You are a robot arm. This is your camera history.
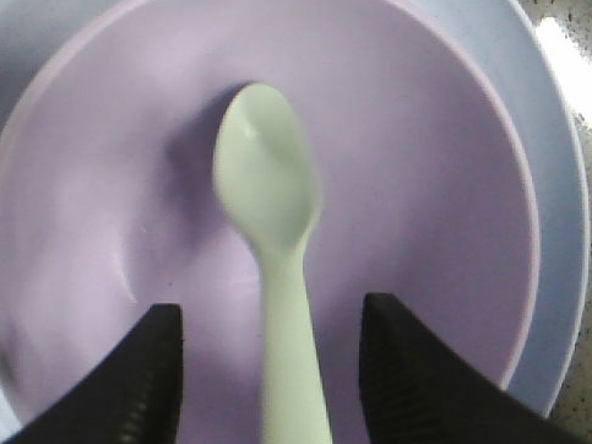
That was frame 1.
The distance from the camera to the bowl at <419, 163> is 6.6in.
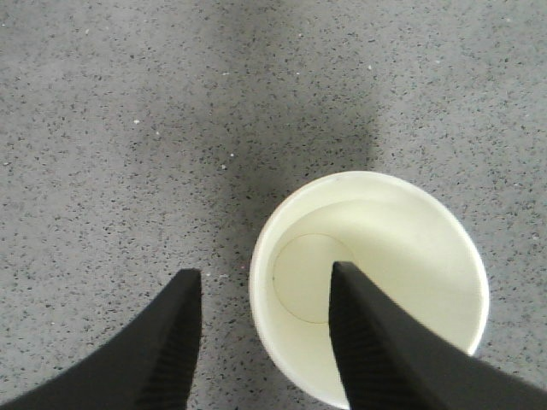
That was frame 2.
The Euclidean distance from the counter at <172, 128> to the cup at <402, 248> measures 7.1in.
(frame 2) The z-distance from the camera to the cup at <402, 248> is 7.4in.
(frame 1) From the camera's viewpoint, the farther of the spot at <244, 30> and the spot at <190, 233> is the spot at <190, 233>.
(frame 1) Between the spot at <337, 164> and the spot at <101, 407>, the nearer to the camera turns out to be the spot at <101, 407>.
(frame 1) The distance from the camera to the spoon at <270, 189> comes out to 6.2in.
